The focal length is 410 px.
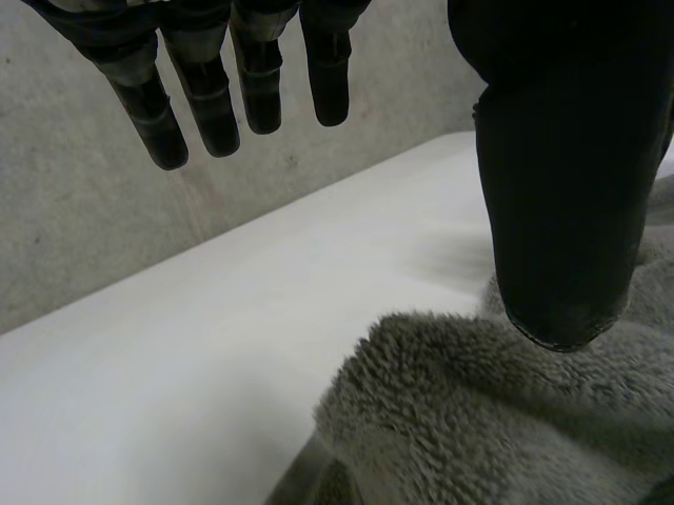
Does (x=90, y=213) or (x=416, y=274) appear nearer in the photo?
(x=416, y=274)

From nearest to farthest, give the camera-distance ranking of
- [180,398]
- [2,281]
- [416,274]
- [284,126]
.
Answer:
[180,398]
[416,274]
[2,281]
[284,126]

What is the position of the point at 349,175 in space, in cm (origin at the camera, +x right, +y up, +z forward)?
(2.3, 17.1, 87.2)

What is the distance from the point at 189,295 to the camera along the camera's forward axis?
1.798 ft

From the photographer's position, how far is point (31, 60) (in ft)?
1.721

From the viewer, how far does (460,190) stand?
0.659 metres

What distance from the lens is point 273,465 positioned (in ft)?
0.907

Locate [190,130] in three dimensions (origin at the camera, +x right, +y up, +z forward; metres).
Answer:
(-0.237, 0.201, 0.661)

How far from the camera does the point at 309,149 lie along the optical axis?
80.2cm

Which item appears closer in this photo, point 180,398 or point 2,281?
point 180,398

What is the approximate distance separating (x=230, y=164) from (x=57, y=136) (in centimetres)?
25.0

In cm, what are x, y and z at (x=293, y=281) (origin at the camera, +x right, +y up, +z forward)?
(-5.5, -3.1, 51.3)

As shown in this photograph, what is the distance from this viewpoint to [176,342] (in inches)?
17.87

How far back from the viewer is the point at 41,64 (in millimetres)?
532

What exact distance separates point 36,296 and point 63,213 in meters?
0.124

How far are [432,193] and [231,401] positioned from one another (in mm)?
465

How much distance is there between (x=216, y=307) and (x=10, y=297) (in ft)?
1.005

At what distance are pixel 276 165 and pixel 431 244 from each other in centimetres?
37.8

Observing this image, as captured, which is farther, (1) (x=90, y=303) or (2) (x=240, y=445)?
(1) (x=90, y=303)

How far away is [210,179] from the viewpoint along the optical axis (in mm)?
696

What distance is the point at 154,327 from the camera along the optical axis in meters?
0.494

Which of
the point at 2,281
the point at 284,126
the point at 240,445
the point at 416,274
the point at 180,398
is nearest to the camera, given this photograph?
the point at 240,445

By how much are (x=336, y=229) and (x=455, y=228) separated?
0.178m
